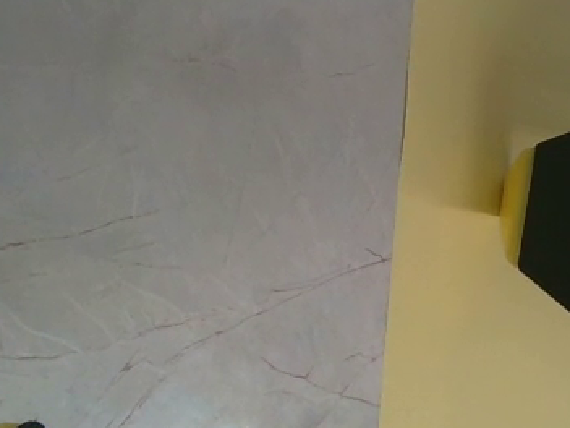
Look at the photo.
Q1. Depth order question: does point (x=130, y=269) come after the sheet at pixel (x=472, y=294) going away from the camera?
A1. no

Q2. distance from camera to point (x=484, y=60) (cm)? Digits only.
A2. 19.7

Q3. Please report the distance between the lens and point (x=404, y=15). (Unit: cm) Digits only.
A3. 17.6

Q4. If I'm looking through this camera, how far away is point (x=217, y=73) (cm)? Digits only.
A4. 14.7

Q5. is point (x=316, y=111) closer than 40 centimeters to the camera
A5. yes

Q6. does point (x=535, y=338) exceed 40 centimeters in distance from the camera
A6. no

